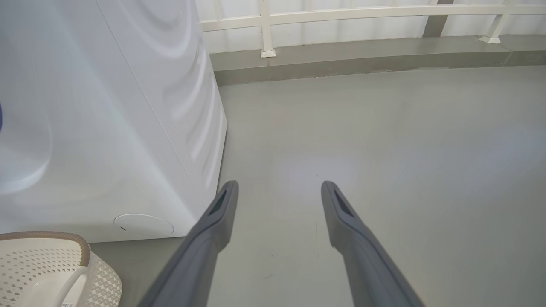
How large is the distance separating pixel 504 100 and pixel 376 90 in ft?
1.46

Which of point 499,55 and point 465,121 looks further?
point 499,55

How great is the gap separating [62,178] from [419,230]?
24.27 inches

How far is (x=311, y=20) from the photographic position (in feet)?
2.77

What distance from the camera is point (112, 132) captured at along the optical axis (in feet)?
0.76

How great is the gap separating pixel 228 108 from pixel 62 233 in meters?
0.59

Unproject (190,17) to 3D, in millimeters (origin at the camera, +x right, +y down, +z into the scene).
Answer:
(-172, -284, 421)

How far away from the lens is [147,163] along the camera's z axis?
27.1cm

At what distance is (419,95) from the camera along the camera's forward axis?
767 millimetres

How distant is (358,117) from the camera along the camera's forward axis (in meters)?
0.70

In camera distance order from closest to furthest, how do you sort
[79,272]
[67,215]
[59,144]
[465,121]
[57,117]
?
[57,117]
[59,144]
[79,272]
[67,215]
[465,121]

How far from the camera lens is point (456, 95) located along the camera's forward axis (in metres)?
0.75

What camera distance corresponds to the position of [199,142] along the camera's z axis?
43.0cm

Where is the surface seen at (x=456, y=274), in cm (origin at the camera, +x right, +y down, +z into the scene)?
(31.9, 20.9, 35.3)

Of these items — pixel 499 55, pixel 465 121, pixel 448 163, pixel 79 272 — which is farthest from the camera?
pixel 499 55

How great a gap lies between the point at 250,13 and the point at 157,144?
2.594ft

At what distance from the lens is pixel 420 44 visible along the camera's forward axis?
0.96 metres

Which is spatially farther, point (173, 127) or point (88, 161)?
point (173, 127)

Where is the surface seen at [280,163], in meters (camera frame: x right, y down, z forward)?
(0.017, 0.023, 0.582)

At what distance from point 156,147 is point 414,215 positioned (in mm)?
500

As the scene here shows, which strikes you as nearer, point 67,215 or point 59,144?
point 59,144

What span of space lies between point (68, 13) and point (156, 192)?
236 mm

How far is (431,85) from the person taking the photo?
0.81m
